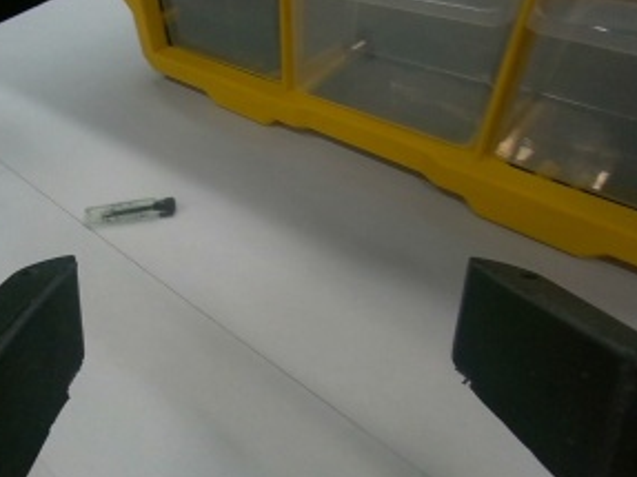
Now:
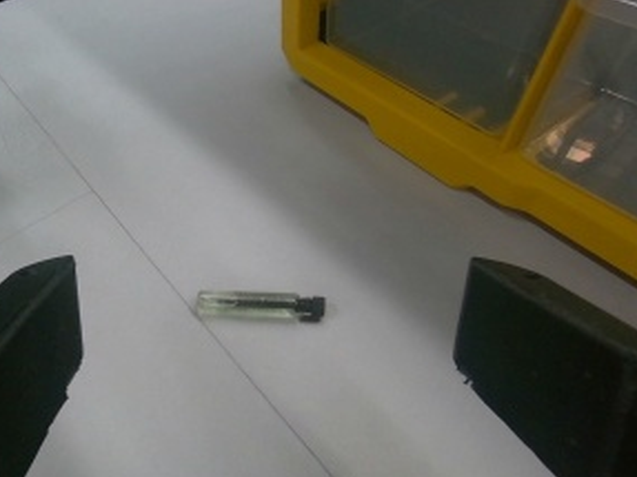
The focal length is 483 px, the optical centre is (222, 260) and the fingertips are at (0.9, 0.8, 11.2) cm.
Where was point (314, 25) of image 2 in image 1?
[161, 35]
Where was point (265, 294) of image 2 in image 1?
[132, 201]
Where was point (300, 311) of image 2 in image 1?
[158, 209]
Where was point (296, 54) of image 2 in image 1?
[154, 57]
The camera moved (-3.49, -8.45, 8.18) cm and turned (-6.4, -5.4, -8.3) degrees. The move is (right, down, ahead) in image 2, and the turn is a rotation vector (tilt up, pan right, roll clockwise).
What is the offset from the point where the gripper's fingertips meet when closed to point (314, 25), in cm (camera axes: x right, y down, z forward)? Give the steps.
Same point in image 1: (161, 35)
Lens distortion: small
With the camera's turn undone = (161, 35) rotated by (6.4, 5.4, 8.3) degrees = (243, -37)
Shift in x = 243 - 314 = -71 px
Pixels from centre = 243 - 222 = 21 px
Depth = (focal length × move right - pixels from centre × move ahead) / shift = (483 × (-3.49) - 21 × 8.18) / (-71) = (-1685.67 - 171.78) / (-71) = -1857.45 / (-71) = 26.2 cm
Right of the camera ≈ 5.0 cm
Down from the camera ≈ -12.9 cm
From the fingertips = (right, down, depth) - fingertips = (5.0, -12.9, 26.2) - (0.9, 0.8, 11.2) = (4.1, -13.7, 15.0) cm
Between the fingers? no
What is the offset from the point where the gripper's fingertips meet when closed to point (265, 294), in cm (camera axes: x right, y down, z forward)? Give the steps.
Same point in image 1: (132, 201)
Lens distortion: small
With the camera's turn undone = (132, 201) rotated by (6.4, 5.4, 8.3) degrees = (190, 137)
Shift in y = 137 - 294 = -157 px
Pixels from centre = 137 - 260 = -123 px
Depth = (focal length × move down - pixels from centre × move ahead) / shift = (483 × (-8.45) - (-123) × 8.18) / (-157) = (-4081.35 - (-1006.14)) / (-157) = -3075.21 / (-157) = 19.6 cm
Right of the camera = (x - centre x) × depth / focal length = (265 - 222) × 19.6 / 483 = 1.7 cm
Down from the camera = (y - centre y) × depth / focal length = (294 - 260) × 19.6 / 483 = 1.4 cm
From the fingertips = (right, down, depth) - fingertips = (1.7, 1.4, 19.6) - (0.9, 0.8, 11.2) = (0.8, 0.6, 8.4) cm
Between the fingers? no
